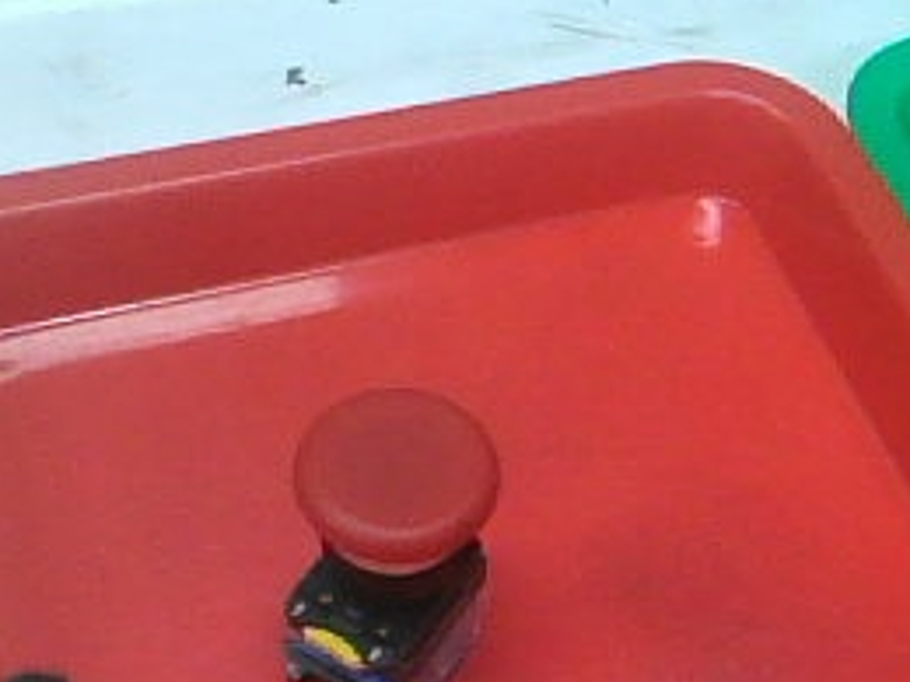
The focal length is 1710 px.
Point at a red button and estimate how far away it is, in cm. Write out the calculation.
Pixel: (393, 470)
Edges: (319, 529), (476, 424)
Size in pixels = sqrt((476 - 319)**2 + (529 - 424)**2) = 189 px
Actual size ~ 3.6 cm
Distance from the camera = focal length * actual size / size in pixels = 1710 * 3.6 / 189 = 32.6 cm
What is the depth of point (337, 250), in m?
0.45
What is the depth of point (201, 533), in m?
0.39
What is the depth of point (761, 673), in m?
0.38
